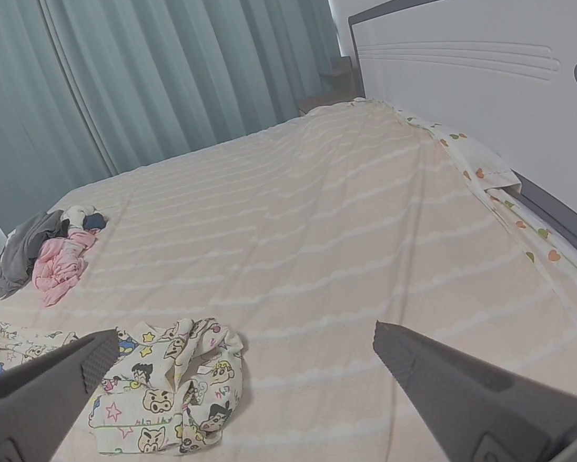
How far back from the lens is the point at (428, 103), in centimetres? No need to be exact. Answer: 79 cm
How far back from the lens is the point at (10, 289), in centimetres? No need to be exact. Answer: 61 cm
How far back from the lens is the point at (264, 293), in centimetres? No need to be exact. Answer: 48 cm
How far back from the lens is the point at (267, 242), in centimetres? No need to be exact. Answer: 59 cm
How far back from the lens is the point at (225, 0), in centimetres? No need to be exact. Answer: 120 cm
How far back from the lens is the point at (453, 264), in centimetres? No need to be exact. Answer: 40 cm
